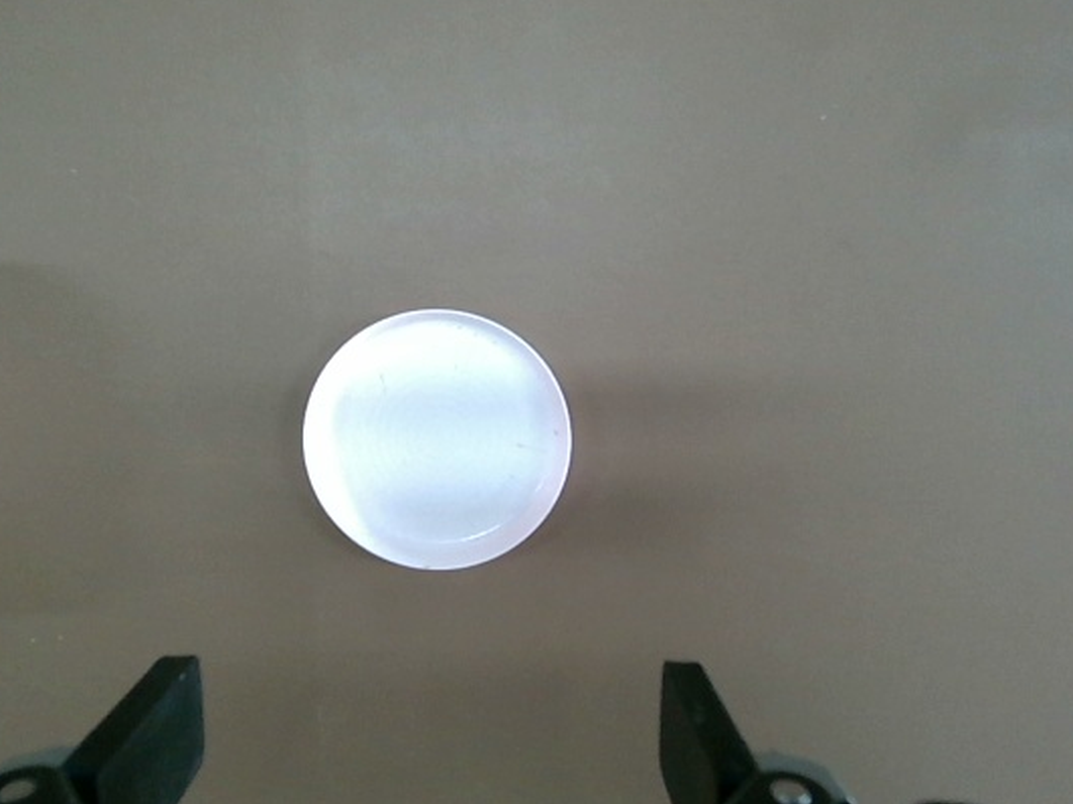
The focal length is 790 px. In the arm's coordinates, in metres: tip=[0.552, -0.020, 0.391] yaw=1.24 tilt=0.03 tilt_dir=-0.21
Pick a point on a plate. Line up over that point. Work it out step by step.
Plate: at (435, 421)
Spot straight below the gripper: (468, 399)
Offset right in the picture ≈ -0.023 m
Offset up in the picture ≈ -0.015 m
Picture right, in the arm's axes = (cos(yaw), sin(yaw)) = (cos(1.24), sin(1.24)) = (0.325, 0.946)
Picture up, in the arm's axes = (-sin(yaw), cos(yaw)) = (-0.946, 0.325)
Move = offset right × picture right + offset up × picture up = -0.023 × (0.325, 0.946) + (-0.015) × (-0.946, 0.325) = (0.007, -0.027) m
Target = tip + move = (0.552, -0.020) + (0.007, -0.027) = (0.559, -0.047) m
Length of the move = √(0.007² + (-0.027)²) = 0.028 m
Already lined up (within 0.02 m)? 0.028 ≥ 0.02, so no
